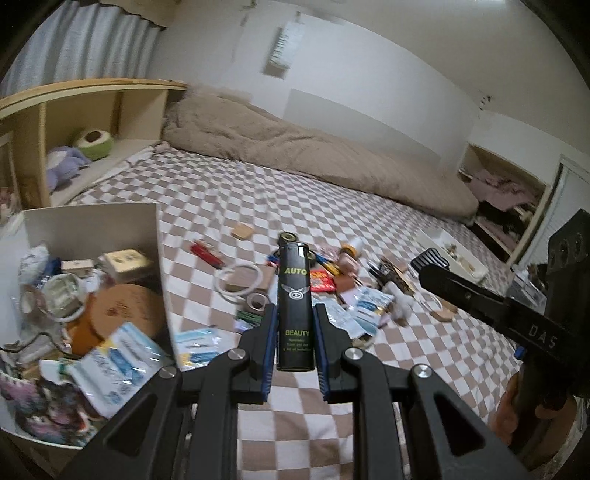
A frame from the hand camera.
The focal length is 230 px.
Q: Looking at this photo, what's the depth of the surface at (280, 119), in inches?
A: 41.2
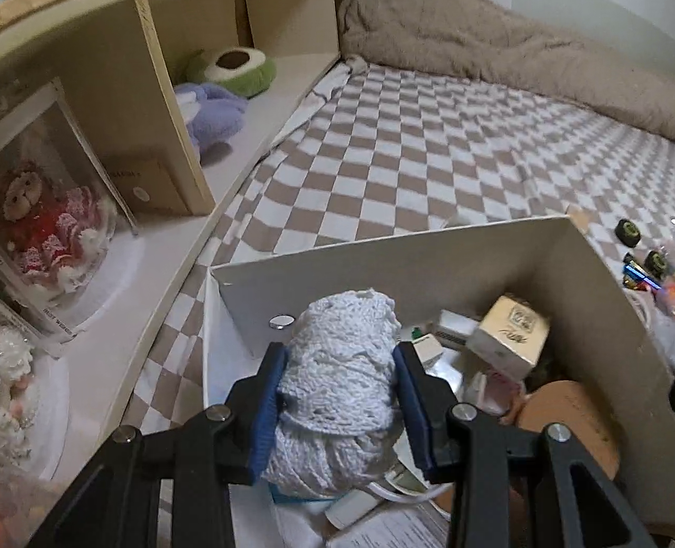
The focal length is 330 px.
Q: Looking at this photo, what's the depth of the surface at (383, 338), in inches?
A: 4.4
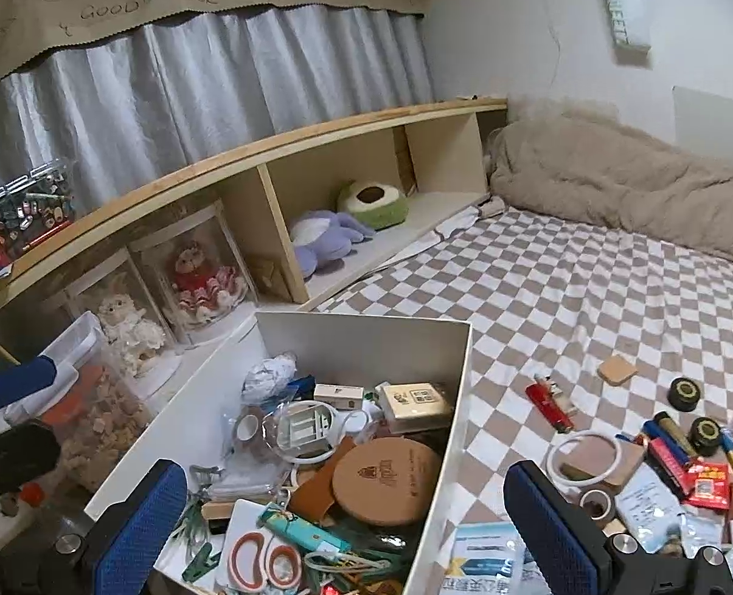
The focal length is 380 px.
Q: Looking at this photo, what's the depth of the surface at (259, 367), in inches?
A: 16.2
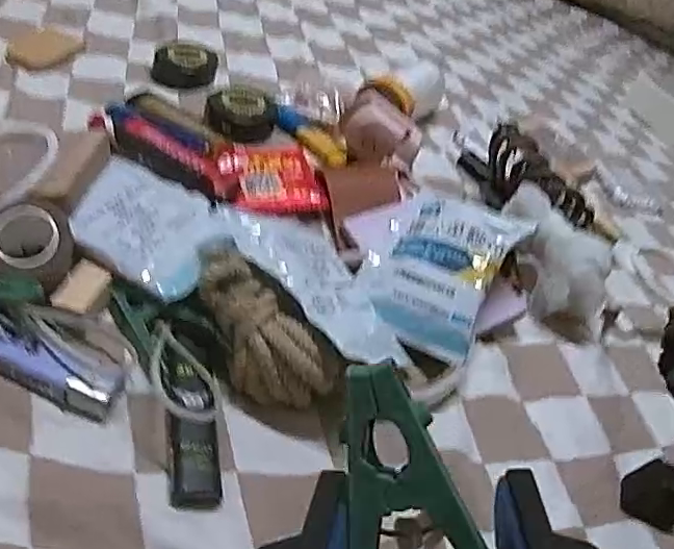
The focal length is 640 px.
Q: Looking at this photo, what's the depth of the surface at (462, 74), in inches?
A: 24.2
